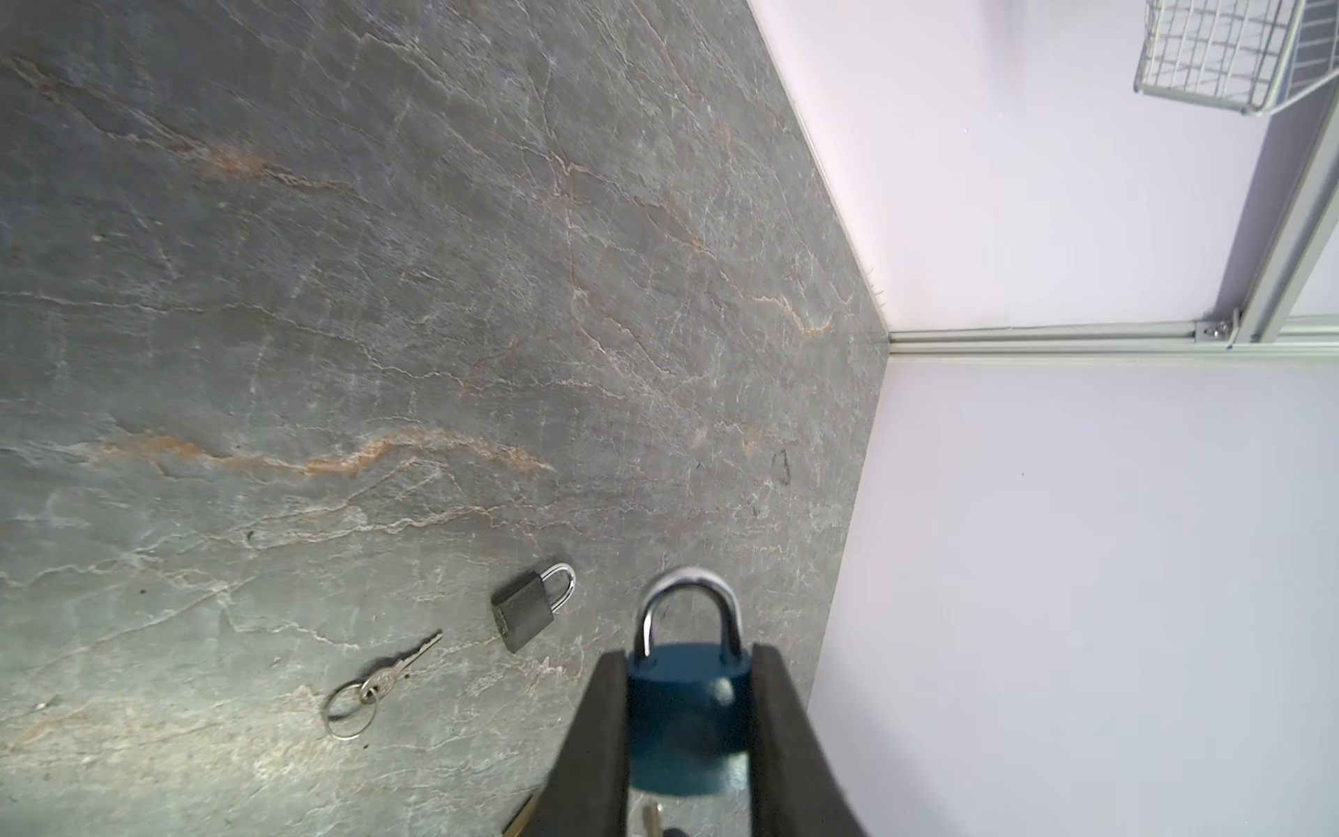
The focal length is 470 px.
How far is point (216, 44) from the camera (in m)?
0.168
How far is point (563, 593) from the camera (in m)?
0.299
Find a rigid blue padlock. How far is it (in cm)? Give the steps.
Position in the image: (690, 695)
Edge pixels: (628, 681), (750, 681)
Span in pixels = 750 − 628 = 122 px
Real span ≈ 2.1 cm
Depth = focal length × real span ÷ span in pixels = 470 × 2.1 ÷ 122 = 8.1 cm
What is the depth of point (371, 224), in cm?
20.8
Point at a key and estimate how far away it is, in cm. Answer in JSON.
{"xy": [383, 678], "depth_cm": 22.2}
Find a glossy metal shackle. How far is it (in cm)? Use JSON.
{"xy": [685, 577], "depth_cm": 9.2}
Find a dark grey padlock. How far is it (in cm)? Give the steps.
Position in the image: (523, 612)
Edge pixels: (498, 628), (571, 567)
Span in pixels = √((571 − 498)² + (628 − 567)²) = 95 px
Real span ≈ 5.4 cm
Depth = focal length × real span ÷ span in pixels = 470 × 5.4 ÷ 95 = 26.7 cm
